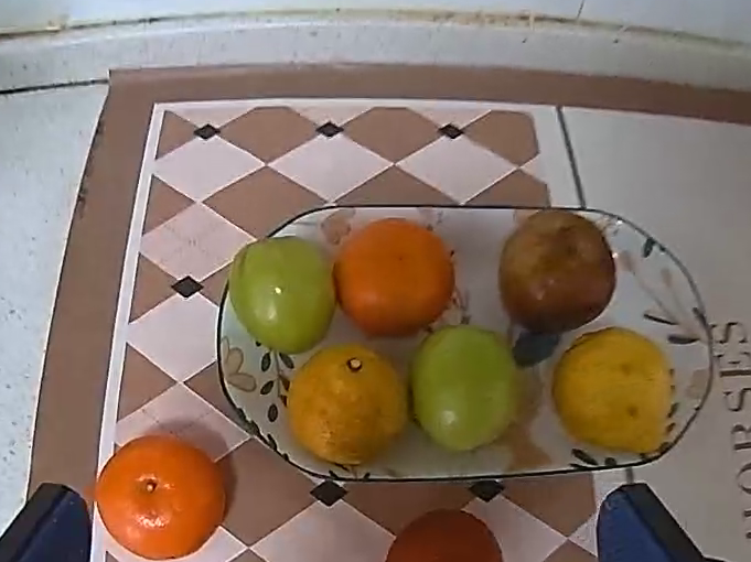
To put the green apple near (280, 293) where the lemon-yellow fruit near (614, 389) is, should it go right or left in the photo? right
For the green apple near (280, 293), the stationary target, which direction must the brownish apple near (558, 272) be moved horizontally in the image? left
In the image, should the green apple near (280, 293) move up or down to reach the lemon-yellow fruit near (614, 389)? down
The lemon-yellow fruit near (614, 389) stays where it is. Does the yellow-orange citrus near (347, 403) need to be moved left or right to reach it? right
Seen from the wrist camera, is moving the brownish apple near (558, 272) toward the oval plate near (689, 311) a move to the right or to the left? right
